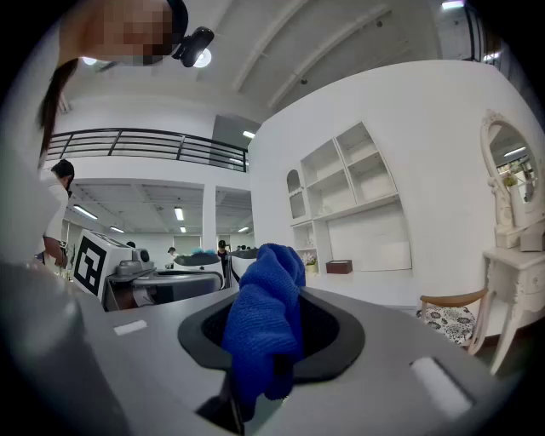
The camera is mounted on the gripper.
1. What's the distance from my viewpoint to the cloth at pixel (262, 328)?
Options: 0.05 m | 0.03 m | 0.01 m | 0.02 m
0.05 m
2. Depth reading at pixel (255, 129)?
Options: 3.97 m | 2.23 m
3.97 m
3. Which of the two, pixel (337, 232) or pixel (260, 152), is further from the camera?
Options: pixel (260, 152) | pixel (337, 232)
pixel (260, 152)
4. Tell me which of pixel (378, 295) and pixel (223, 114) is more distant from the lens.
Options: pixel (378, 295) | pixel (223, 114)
pixel (223, 114)
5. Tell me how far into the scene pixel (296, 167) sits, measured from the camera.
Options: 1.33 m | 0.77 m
1.33 m
